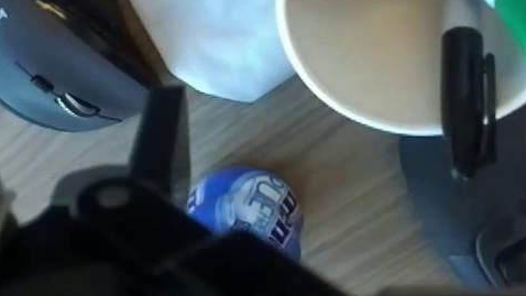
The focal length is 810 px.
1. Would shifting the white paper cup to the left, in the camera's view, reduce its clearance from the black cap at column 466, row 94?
no
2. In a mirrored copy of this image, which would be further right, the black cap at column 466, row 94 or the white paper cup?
the white paper cup
